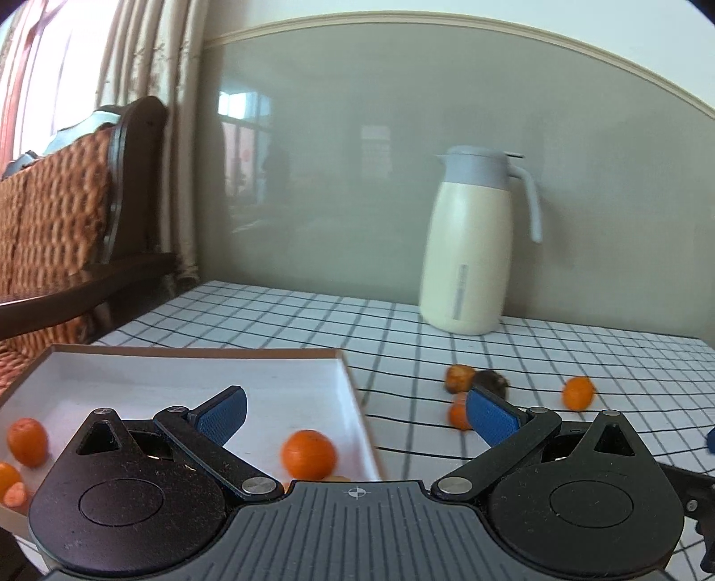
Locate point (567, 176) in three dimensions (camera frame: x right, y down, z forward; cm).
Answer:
(37.6, -23.7, 48.0)

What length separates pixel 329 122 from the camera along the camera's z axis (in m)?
0.54

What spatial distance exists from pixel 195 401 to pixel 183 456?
23.9 cm

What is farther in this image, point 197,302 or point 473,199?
point 197,302

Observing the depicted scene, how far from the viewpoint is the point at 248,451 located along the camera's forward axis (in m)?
0.23

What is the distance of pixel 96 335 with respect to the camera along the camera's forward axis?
48.3cm

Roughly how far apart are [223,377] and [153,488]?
0.26 m

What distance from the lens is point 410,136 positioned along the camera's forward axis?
0.52 m

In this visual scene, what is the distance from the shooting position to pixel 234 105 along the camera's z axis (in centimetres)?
55.7

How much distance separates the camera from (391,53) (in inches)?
18.70

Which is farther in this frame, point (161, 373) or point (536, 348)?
point (536, 348)

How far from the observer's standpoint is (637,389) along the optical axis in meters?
0.32

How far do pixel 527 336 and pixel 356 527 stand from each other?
50.0cm

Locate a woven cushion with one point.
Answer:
(67, 223)

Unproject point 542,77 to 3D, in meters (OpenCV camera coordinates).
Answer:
(0.337, -0.421, 0.428)

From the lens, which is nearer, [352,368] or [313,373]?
[313,373]

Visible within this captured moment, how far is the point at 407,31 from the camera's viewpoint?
1.488ft

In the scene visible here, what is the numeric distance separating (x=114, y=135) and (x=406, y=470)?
0.71 metres
